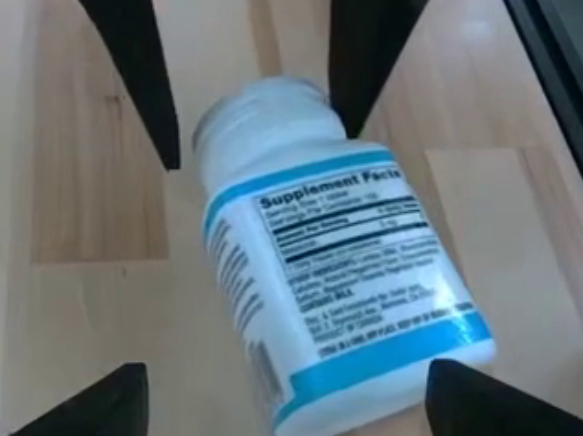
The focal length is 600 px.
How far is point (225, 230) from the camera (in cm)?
13.6
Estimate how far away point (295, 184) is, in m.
0.14
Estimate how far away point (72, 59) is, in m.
0.20
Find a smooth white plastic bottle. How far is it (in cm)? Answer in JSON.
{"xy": [335, 273], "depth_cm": 12.7}
